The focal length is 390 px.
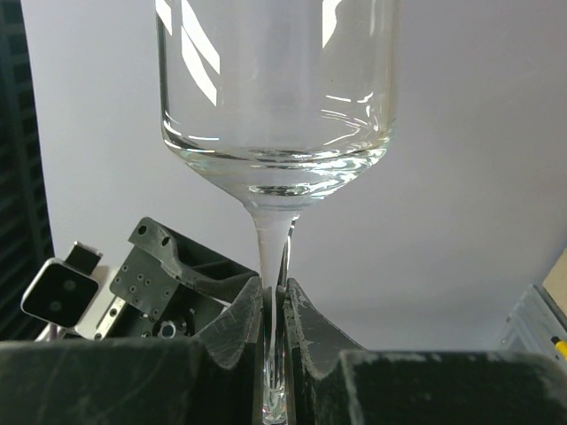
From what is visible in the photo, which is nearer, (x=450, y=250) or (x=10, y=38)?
(x=450, y=250)

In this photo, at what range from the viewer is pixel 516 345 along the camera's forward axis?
0.72 m

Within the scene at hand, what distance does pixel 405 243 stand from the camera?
0.69m

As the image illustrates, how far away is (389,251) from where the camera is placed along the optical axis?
0.70m

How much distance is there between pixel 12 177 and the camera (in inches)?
89.02

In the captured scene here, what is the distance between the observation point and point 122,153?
0.65m

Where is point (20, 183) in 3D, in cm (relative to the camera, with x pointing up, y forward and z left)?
(17.7, 233.3, 161.7)

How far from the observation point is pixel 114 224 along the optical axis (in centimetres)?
72.0

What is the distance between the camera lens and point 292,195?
4.16 inches

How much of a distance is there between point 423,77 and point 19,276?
2.86m

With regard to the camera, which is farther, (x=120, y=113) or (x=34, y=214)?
(x=34, y=214)

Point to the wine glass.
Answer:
[274,88]

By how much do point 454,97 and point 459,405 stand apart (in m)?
0.60

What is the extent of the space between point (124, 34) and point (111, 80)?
7.2cm

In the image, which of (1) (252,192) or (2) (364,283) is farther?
(2) (364,283)

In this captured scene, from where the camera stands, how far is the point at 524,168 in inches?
23.62

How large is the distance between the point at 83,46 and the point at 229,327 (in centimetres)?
61.9

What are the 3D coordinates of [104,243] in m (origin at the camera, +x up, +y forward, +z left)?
(-0.062, 0.746, 0.351)
